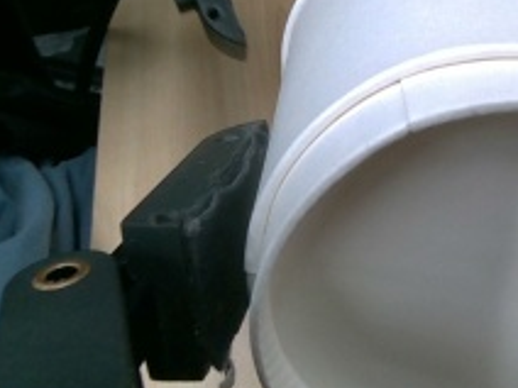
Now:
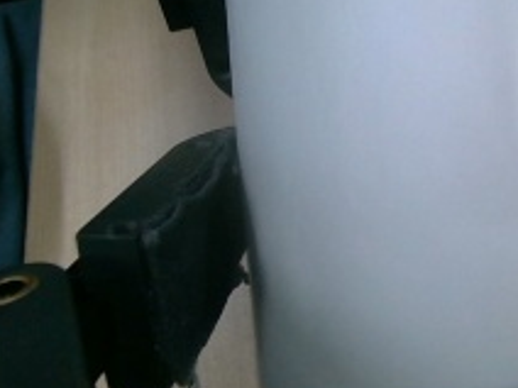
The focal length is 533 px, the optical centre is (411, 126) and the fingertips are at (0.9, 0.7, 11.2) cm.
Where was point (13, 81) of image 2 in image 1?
[73, 219]
